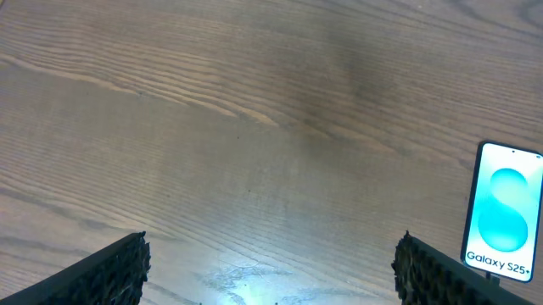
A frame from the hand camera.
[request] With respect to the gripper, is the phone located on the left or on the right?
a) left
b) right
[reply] b) right
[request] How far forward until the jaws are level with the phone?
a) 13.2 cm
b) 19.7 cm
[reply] b) 19.7 cm
